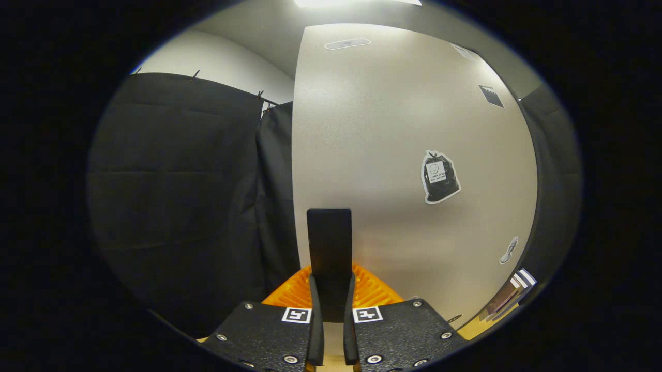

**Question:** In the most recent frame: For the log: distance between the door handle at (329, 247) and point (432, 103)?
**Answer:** 20.2 cm

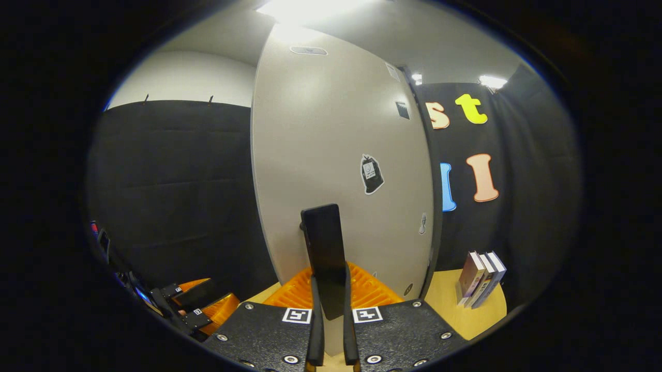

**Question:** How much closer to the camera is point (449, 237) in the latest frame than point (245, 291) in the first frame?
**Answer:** 12.7 cm

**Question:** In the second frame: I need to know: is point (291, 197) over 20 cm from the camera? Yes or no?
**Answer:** no

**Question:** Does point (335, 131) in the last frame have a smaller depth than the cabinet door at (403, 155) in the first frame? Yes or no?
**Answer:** no

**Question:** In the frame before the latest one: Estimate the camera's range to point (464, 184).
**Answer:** 13.4 cm

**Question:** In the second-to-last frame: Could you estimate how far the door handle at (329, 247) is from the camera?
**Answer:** 12.4 cm

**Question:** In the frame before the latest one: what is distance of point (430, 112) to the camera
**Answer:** 13.9 cm

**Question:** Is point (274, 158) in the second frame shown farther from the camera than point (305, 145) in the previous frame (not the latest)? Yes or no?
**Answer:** no

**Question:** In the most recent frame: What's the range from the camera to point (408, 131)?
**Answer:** 29.0 cm

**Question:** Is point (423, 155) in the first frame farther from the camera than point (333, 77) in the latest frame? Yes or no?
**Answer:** no

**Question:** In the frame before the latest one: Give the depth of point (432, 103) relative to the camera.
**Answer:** 13.7 cm

